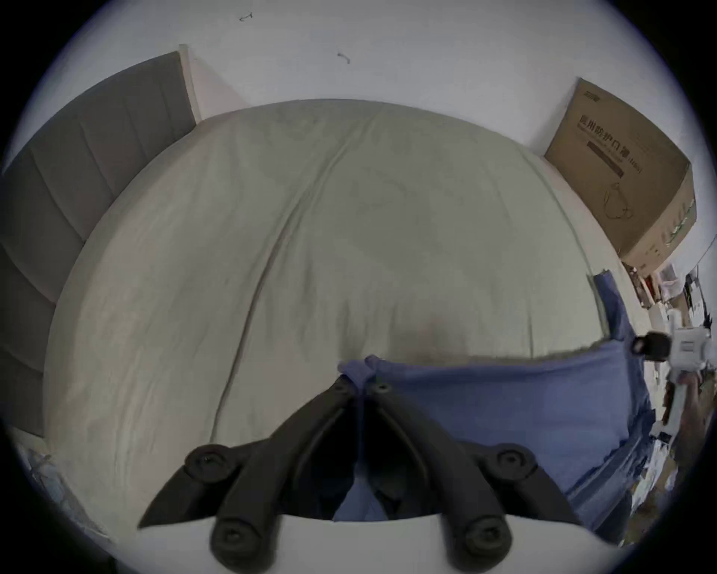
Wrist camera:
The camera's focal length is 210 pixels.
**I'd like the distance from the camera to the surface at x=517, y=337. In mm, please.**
I'd estimate 162 mm.

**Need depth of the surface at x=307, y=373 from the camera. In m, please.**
0.139 m, roughly.

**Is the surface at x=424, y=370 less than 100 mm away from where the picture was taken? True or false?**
false

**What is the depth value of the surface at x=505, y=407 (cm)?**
That's 13.9 cm.

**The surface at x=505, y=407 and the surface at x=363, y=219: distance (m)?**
Roughly 0.230 m in a straight line.

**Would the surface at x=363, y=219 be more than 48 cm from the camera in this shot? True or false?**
false

